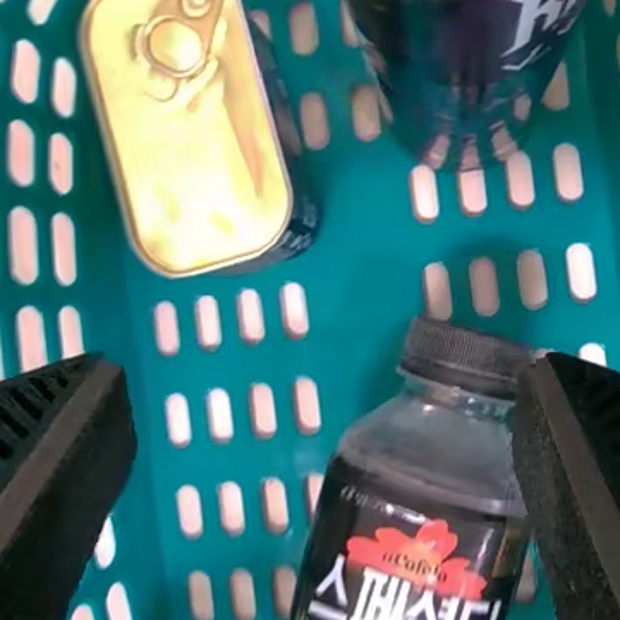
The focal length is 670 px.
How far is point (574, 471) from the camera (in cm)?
9.0
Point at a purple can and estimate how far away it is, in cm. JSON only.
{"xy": [466, 40], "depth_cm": 12.7}
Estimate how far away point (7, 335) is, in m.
0.212
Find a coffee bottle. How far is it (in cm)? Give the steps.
Location: (397, 600)
Endpoints: (316, 517), (520, 570)
Size in the image = sqrt((520 - 316)^2 + (570 - 517)^2) = 211 px
Real size: about 6.2 cm
Depth = focal length * real size / size in the image = 670 * 6.2 / 211 = 19.7 cm
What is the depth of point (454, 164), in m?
0.238
